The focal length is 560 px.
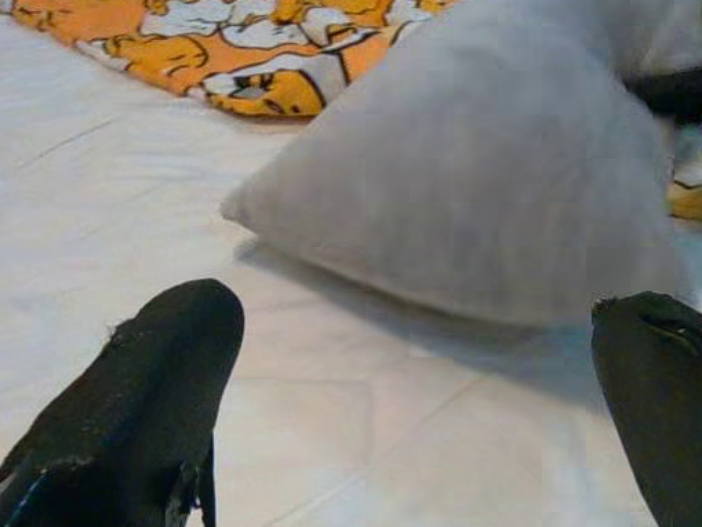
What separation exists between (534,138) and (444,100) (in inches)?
2.06

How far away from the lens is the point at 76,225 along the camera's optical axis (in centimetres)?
44.9

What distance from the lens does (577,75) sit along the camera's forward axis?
29.2 cm

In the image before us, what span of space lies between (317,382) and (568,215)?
0.525 feet

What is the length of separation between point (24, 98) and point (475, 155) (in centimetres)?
57.2

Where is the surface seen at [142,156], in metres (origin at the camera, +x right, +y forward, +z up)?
(-0.190, 0.525, 0.097)

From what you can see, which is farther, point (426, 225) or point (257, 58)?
point (257, 58)

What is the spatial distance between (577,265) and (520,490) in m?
0.111

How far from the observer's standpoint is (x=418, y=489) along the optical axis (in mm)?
268

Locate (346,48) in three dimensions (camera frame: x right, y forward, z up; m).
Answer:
(-0.003, 0.544, 0.205)

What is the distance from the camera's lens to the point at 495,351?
326mm

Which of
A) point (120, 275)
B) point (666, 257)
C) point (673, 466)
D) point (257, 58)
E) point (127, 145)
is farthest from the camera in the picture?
point (257, 58)

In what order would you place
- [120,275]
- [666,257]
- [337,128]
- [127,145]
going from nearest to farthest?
[666,257] < [337,128] < [120,275] < [127,145]

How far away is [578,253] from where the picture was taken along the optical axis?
0.251m

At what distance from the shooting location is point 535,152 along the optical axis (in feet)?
0.868

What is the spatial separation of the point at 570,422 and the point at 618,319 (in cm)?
22.6

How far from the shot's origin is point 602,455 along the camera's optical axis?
0.911 ft

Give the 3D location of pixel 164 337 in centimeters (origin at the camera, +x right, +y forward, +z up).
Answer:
(-2.5, 7.7, -1.0)

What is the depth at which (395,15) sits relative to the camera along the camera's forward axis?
0.725 m

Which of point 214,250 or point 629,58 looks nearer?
point 629,58

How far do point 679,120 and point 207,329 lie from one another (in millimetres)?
339

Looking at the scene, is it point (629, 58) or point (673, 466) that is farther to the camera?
point (629, 58)

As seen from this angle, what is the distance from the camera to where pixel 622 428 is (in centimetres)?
8.8
